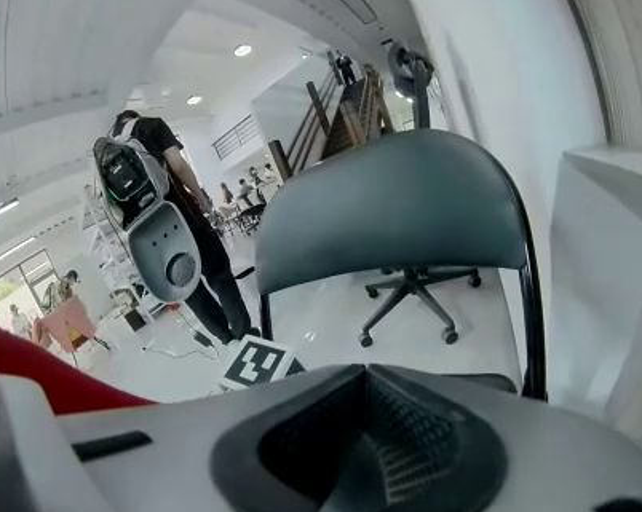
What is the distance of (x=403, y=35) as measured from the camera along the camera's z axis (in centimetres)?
294.0

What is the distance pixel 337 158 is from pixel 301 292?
5.209 ft

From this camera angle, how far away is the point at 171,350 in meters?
1.981

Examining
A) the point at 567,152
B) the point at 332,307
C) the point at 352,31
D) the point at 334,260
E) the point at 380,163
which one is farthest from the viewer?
the point at 352,31

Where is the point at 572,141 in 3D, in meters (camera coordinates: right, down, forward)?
(0.264, -0.125, 0.157)

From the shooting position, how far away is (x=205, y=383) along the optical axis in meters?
1.403

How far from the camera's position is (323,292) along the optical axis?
5.603ft

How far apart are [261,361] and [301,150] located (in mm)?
4172

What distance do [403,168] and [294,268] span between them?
0.240 m

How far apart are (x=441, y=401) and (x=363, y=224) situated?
10.96 inches

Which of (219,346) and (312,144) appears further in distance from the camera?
(312,144)

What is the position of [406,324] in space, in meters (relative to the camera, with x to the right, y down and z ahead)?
(0.386, 0.322, 1.043)

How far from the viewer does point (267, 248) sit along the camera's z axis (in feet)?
1.471

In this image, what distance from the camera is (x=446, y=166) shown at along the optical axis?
248 mm

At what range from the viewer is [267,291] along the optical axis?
0.455 meters

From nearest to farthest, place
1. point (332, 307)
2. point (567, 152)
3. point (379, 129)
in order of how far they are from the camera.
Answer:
point (567, 152)
point (332, 307)
point (379, 129)

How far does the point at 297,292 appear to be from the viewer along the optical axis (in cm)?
188.3

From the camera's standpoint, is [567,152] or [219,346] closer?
[567,152]

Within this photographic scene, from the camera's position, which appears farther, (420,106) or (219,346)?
(219,346)

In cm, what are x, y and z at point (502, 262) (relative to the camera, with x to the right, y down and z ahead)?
(19.5, 0.9, 21.6)

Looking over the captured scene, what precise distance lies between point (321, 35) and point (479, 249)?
384.1 centimetres

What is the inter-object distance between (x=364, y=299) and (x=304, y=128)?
3.780m

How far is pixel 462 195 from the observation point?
0.239 metres
